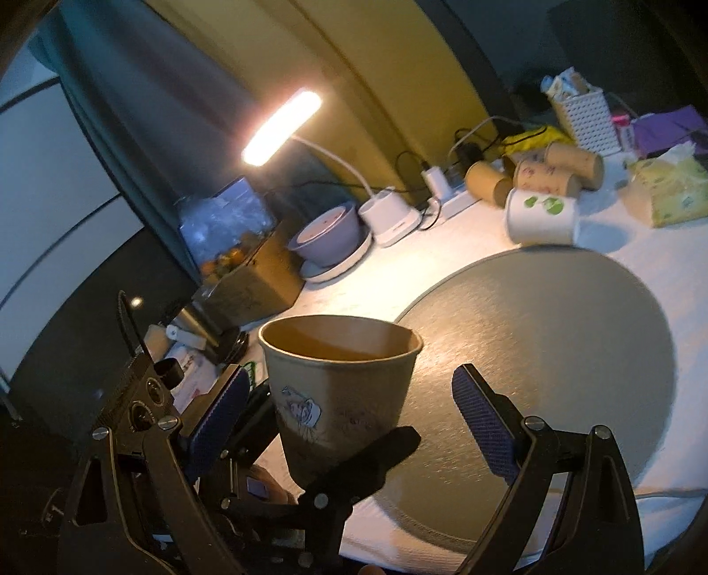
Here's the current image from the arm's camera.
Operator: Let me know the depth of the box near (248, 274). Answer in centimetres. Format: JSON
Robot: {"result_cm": 52.0}
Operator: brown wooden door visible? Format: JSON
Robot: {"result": false}
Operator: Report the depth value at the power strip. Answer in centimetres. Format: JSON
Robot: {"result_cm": 46.1}
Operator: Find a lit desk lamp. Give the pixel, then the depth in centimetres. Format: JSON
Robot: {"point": [283, 128], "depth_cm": 36.1}
